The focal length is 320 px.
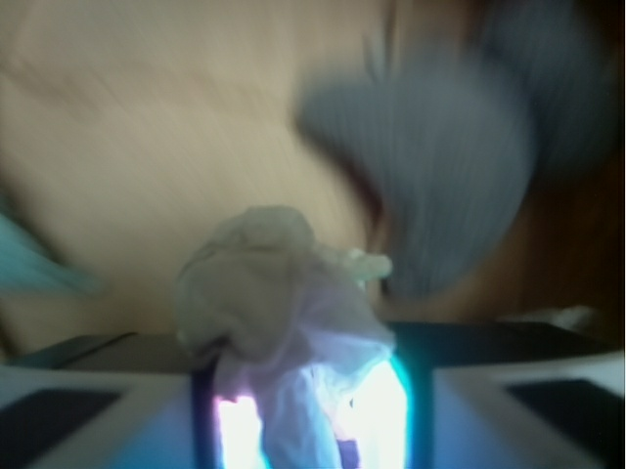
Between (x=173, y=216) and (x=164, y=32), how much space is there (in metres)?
0.042

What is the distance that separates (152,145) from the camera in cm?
7.5

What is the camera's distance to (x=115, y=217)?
75 millimetres

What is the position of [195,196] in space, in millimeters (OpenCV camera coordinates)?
(-25, -10, 77)

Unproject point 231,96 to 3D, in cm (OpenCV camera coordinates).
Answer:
(-1.5, -3.4, 7.5)

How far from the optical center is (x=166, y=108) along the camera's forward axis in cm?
7.4

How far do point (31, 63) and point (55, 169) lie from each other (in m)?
0.025

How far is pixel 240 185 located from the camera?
0.078 m

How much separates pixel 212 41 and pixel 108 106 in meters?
0.028

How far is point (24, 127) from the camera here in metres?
0.068

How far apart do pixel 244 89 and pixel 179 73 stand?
0.015 meters

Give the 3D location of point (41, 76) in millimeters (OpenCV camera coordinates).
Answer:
(-58, -37, 67)

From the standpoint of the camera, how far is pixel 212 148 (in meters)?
0.076

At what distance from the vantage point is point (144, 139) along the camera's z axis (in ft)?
0.243

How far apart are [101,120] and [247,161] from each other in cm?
3.5

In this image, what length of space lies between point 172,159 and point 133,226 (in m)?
0.018

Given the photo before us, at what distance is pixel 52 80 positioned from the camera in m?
0.068

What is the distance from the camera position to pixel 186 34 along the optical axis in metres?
0.071
